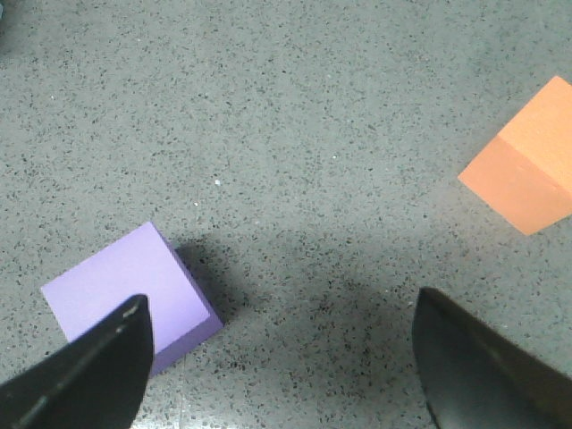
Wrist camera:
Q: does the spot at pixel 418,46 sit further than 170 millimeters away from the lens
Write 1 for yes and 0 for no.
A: 1
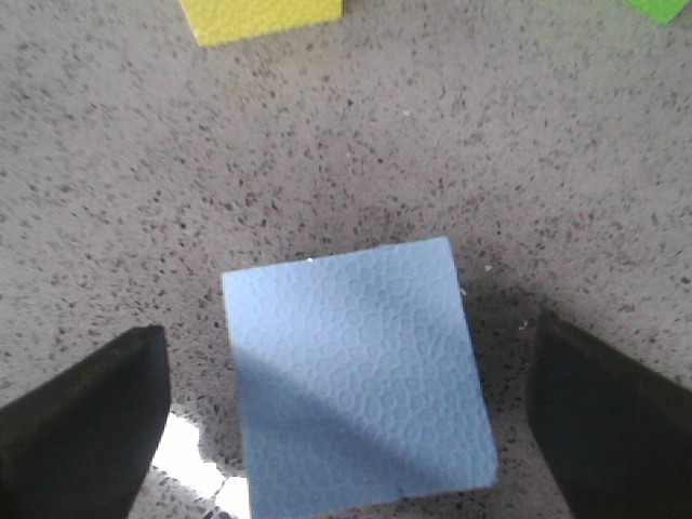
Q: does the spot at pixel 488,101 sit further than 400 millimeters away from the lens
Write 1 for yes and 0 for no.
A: 0
